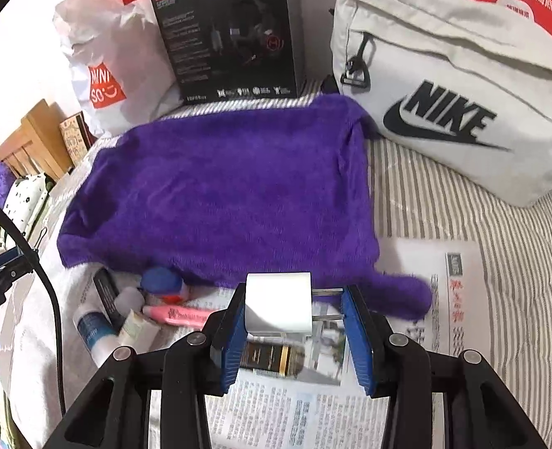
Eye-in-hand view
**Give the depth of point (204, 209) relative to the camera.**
25.3 centimeters

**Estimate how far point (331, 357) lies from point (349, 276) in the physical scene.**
6.2 centimeters

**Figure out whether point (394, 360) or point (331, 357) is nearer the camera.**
Point (394, 360)

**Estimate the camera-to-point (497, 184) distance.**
19.5 centimeters

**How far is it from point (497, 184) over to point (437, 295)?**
15.3 centimeters

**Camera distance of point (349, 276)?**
15.4 centimeters

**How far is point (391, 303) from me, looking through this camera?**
15.6 centimeters

